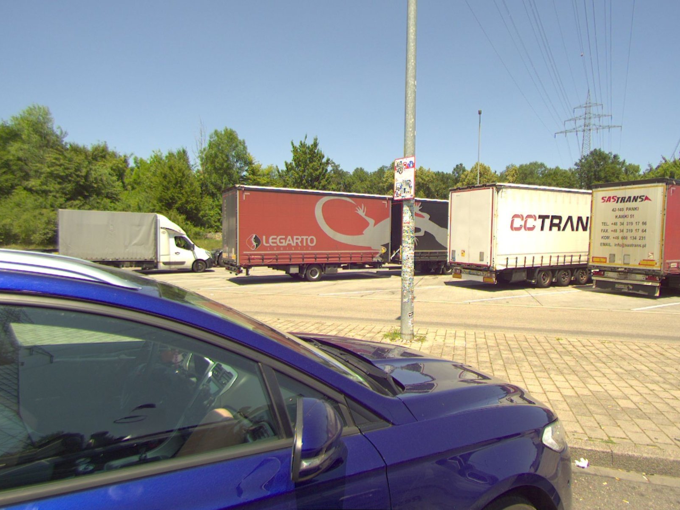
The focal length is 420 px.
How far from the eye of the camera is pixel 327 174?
46.4m

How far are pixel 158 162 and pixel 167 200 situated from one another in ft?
23.6

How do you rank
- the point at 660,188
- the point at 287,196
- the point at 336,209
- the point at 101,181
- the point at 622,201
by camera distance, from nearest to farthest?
the point at 660,188
the point at 622,201
the point at 287,196
the point at 336,209
the point at 101,181

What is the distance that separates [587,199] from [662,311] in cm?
607

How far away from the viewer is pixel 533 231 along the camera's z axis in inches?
662

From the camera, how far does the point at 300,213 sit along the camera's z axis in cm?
1876

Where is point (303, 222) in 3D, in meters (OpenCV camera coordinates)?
(-1.65, -1.39, 18.83)

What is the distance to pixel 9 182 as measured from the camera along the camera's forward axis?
47030mm

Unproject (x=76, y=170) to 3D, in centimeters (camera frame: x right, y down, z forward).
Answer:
(-2244, -691, 3638)

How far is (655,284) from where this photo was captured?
58.0 ft

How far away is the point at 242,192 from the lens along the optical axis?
56.9 ft

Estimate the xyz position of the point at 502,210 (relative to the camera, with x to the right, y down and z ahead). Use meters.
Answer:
(6.22, -1.62, 15.83)

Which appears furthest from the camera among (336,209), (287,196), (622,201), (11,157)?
(11,157)

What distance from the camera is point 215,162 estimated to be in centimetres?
4067

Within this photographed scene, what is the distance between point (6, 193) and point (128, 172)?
1067 centimetres

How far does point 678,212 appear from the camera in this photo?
1445 centimetres

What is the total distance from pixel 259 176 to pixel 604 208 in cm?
3328

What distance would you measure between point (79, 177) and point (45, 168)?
2.87m

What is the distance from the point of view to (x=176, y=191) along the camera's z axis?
36619mm

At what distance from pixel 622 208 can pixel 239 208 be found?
48.1 feet

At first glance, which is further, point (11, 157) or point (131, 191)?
point (11, 157)

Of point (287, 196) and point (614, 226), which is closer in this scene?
point (614, 226)
